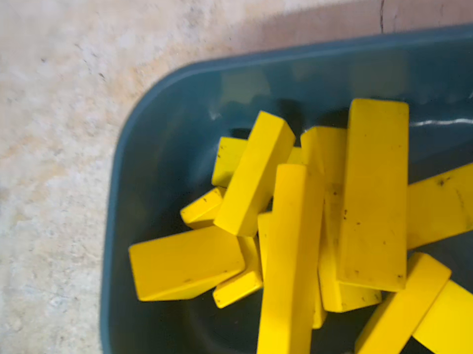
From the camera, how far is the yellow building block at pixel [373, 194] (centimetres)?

16.2 cm.

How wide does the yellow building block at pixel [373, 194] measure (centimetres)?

3.1 cm.

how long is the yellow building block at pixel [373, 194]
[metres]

0.088 m.

